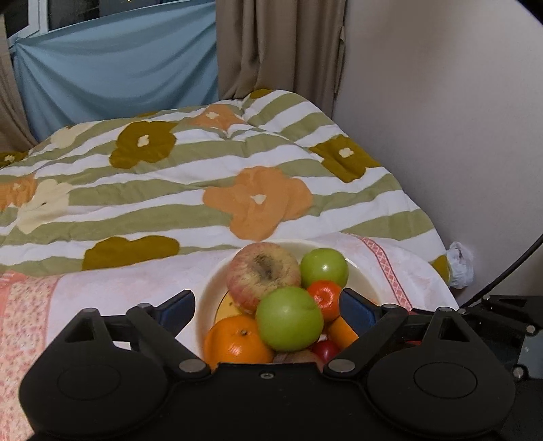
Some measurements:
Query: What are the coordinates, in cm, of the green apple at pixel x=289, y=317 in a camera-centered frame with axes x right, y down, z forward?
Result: (1.6, 6.0, 17.9)
